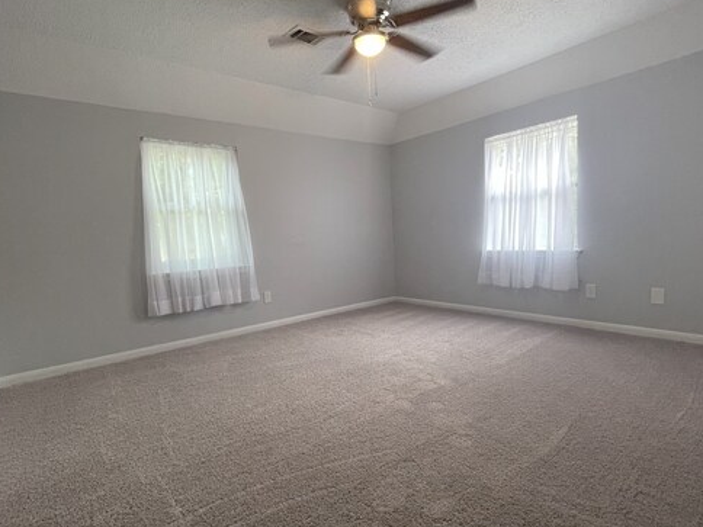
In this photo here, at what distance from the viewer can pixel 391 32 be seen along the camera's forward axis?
245cm

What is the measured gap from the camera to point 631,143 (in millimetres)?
3306

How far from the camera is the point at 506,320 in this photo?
162 inches

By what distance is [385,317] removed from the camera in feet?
14.8

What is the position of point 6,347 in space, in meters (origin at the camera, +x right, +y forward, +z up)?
(-2.68, 2.68, -0.66)

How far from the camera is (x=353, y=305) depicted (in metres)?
5.01

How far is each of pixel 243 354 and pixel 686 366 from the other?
11.0 feet

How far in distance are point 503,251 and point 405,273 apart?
60.6 inches

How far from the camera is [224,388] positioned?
2.52 metres

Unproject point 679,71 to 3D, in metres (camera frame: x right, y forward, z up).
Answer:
(2.57, 3.05, 1.51)

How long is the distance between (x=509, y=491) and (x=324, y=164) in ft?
13.0

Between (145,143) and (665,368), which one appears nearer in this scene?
(665,368)

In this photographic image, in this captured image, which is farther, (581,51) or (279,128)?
(279,128)

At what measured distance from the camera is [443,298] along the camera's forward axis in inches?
193

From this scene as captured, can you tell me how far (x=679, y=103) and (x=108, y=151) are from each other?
188 inches

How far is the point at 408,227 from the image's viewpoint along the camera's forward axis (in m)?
5.24

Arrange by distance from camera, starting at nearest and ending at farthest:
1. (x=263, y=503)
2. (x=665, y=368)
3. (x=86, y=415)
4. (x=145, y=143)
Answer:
1. (x=263, y=503)
2. (x=86, y=415)
3. (x=665, y=368)
4. (x=145, y=143)

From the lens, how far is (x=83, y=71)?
2.82m

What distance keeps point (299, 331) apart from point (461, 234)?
232 centimetres

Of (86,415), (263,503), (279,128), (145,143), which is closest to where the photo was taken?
(263,503)

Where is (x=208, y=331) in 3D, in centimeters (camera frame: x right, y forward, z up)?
(-150, 372, -71)

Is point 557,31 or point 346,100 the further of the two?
point 346,100

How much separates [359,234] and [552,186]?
7.65 feet
